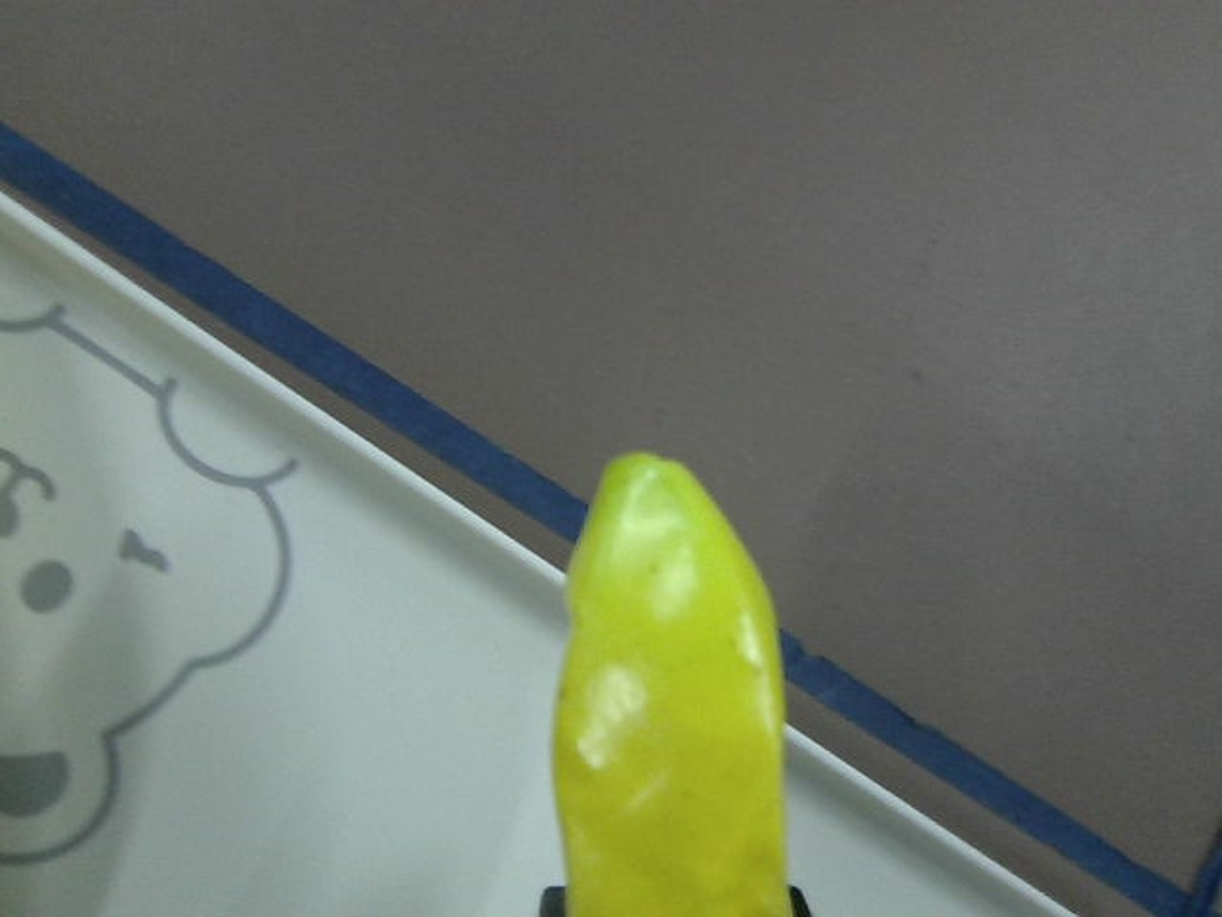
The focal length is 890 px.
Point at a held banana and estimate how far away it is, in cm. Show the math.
Position in the image: (667, 707)
Endpoints: (559, 690), (782, 683)
Apparent size = √((782 - 559)² + (690 - 683)²) = 223 px
Real size ≈ 3.5 cm
Distance from the camera = focal length × real size / apparent size = 890 × 3.5 / 223 = 14.0 cm
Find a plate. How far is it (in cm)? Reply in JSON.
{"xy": [285, 765], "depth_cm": 18.8}
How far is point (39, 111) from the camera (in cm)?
18.6
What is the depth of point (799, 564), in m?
0.22
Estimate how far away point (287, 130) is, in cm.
19.8
